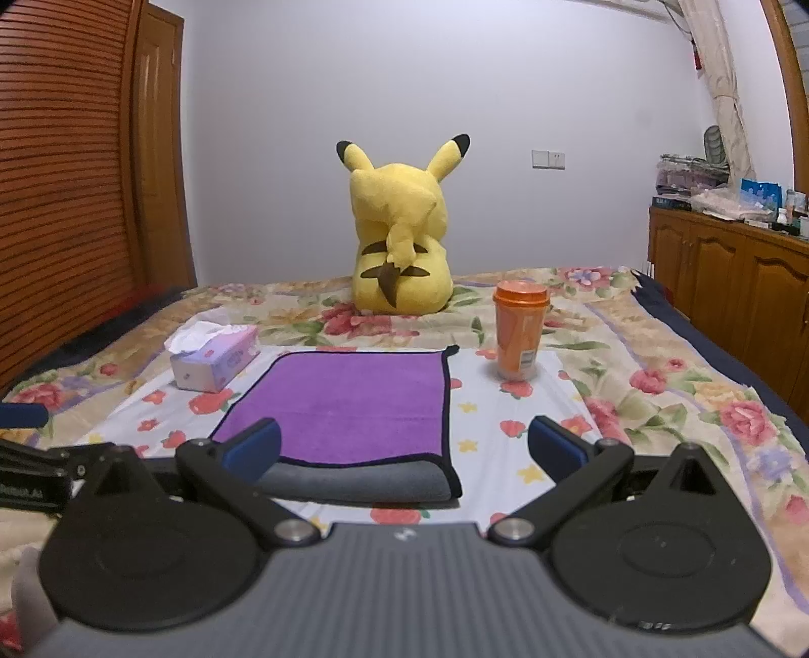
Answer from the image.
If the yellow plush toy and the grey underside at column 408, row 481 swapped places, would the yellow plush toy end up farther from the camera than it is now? no
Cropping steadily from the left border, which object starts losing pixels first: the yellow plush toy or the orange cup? the yellow plush toy
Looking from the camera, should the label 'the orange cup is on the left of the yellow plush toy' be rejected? yes
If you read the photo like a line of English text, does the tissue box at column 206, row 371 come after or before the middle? before
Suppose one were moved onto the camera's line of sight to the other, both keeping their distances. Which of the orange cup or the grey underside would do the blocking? the grey underside
